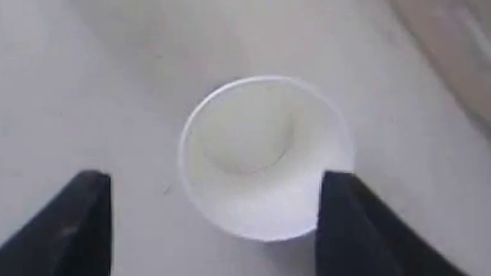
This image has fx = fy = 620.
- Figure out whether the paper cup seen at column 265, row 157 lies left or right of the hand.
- Right.
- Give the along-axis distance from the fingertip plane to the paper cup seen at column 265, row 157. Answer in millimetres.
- 199 mm.
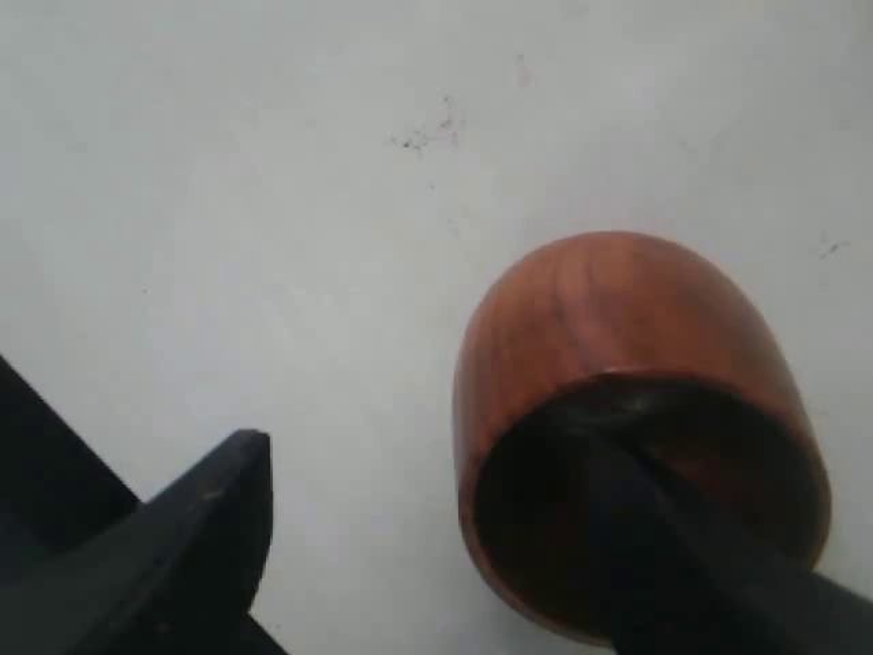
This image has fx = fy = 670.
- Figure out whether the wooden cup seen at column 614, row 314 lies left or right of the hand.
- Right.
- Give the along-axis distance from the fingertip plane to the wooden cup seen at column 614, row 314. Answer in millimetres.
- 14 mm.
